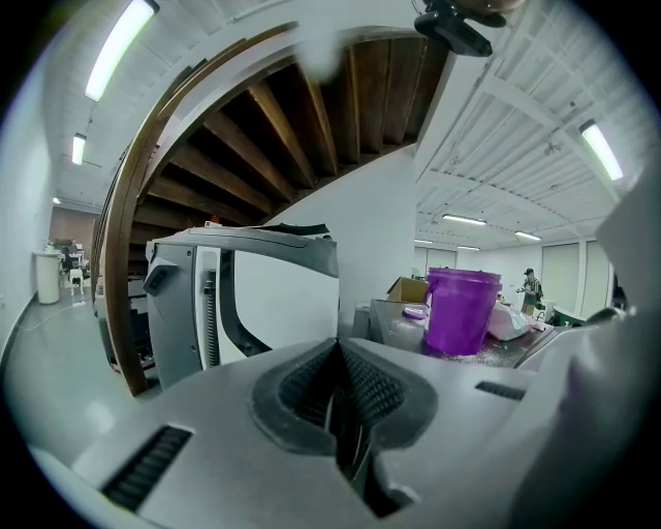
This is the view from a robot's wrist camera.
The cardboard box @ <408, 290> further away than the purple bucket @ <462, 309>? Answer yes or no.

yes

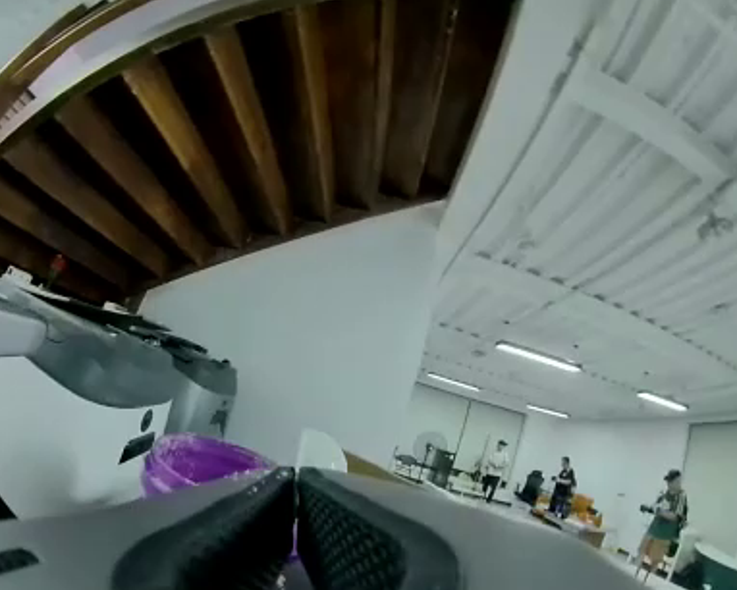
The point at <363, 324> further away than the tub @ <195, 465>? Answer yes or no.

yes

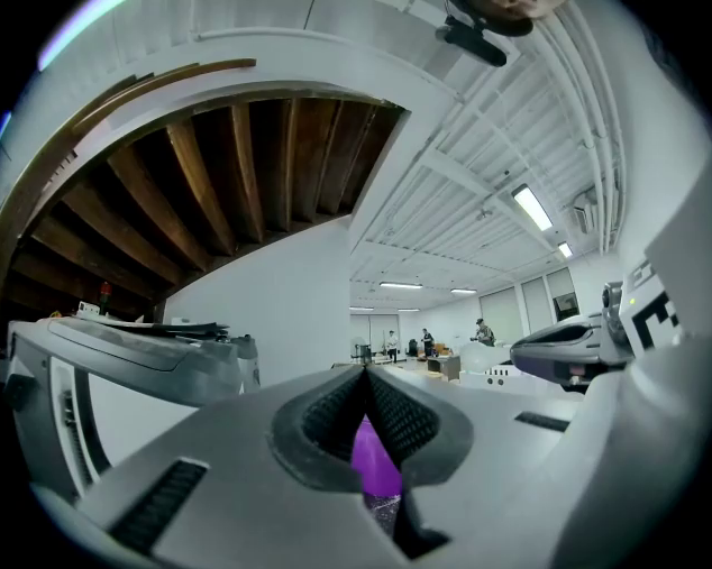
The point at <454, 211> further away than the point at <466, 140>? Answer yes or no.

yes

